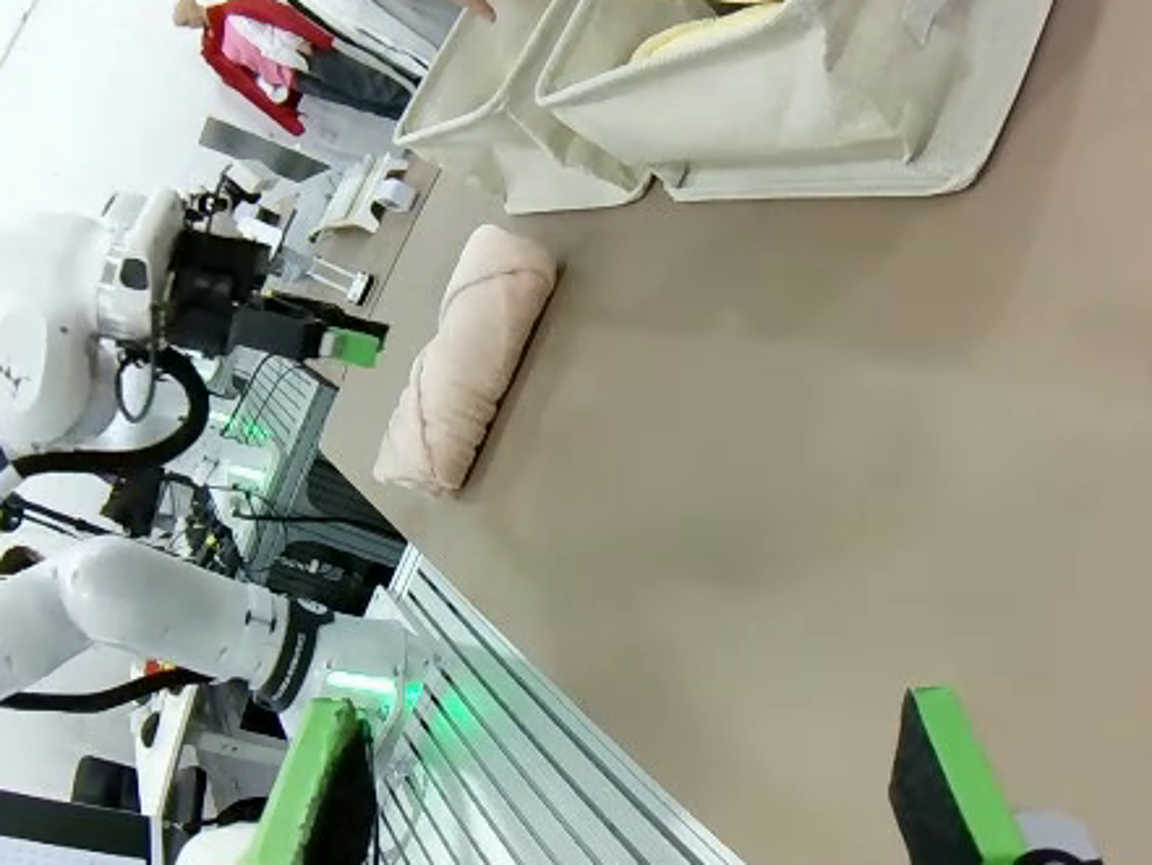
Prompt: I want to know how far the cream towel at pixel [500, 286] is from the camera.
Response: 27.1 in or so.

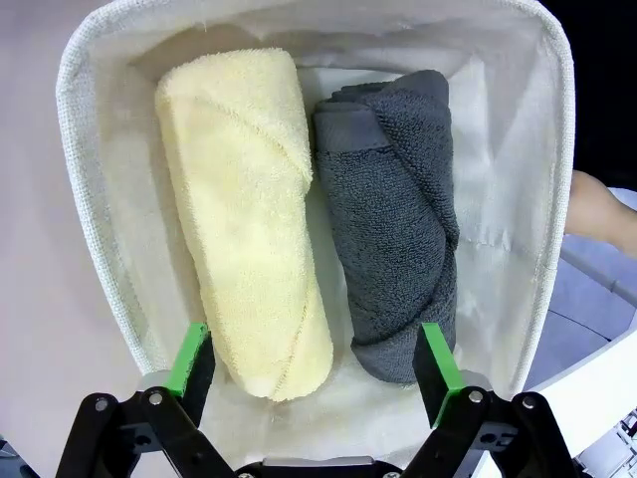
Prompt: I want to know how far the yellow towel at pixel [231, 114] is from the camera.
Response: 5.9 in or so.

